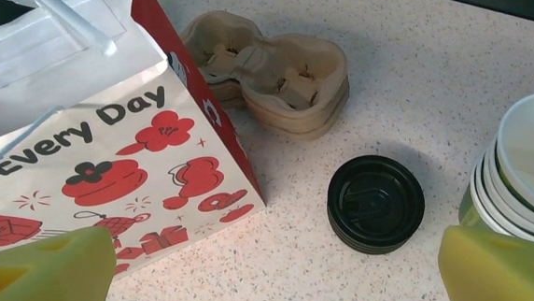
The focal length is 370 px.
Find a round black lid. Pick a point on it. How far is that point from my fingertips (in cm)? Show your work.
Where the fingertips would meet: at (275, 244), depth ~ 9.3 cm
Round black lid: at (375, 198), depth ~ 36.4 cm
Forward = object depth - fingertip depth = 36.4 - 9.3 = 27.1 cm
Right of the fingertips ~ 10.4 cm
Down from the fingertips ~ 5.5 cm
Distance = sqrt(forward**2 + right**2 + down**2) = sqrt(27.1**2 + 10.4**2 + 5.5**2) = 29.5 cm
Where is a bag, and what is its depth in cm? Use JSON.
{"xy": [141, 158], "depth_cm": 26.3}
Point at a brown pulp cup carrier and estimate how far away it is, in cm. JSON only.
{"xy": [288, 77], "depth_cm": 44.2}
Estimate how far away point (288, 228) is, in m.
0.406
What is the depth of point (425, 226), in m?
0.378
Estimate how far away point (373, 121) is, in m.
0.451
